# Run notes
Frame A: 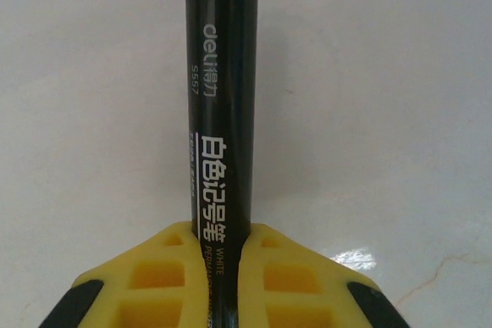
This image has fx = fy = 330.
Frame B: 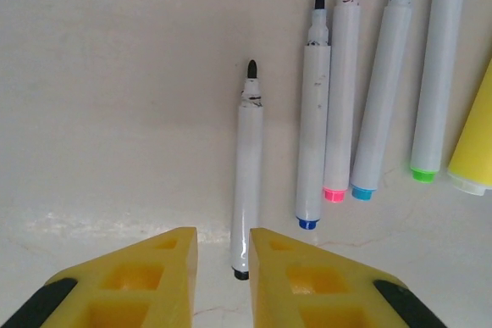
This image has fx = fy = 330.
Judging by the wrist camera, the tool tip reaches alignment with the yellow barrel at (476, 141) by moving up.
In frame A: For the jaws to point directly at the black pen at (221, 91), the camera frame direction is up.
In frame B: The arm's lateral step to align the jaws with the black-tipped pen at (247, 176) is 0.9 cm to the right.
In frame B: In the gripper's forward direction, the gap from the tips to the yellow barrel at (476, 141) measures 3.8 cm.
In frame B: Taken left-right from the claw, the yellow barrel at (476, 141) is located 9.3 cm to the right.
